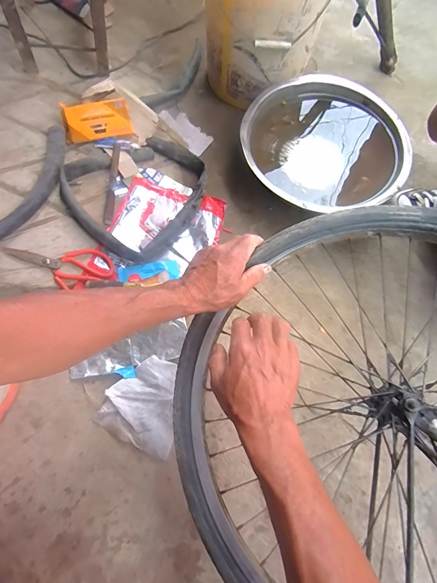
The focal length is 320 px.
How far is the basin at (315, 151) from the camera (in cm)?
76.2
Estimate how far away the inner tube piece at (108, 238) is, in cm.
71.5
